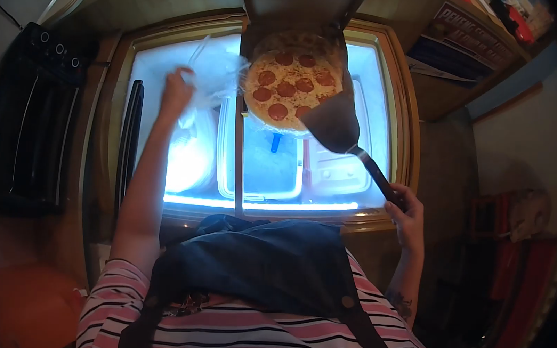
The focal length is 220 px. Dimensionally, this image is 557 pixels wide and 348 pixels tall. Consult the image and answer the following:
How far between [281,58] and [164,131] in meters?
0.328

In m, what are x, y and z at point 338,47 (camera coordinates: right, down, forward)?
(0.174, -0.343, 0.499)

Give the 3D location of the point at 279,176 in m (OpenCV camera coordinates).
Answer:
(0.003, 0.011, 0.958)

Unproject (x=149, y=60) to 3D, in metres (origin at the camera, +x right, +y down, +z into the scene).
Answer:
(-0.448, -0.399, 0.581)

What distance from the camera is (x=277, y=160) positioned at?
98.1cm

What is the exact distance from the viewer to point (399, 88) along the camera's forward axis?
0.508m

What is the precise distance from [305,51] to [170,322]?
22.19 inches

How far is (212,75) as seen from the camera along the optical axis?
385 mm

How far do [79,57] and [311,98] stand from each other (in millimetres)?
779

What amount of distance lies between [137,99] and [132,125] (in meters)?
0.071

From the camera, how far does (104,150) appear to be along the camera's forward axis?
0.484 metres

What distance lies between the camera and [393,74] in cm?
51.2

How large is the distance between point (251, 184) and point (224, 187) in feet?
0.727

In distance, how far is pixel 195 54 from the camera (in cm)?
37.5

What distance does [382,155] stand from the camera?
60.5cm

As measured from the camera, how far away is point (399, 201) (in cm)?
33.9

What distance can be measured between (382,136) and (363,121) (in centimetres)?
13.2

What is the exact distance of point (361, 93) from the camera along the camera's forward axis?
2.372 ft
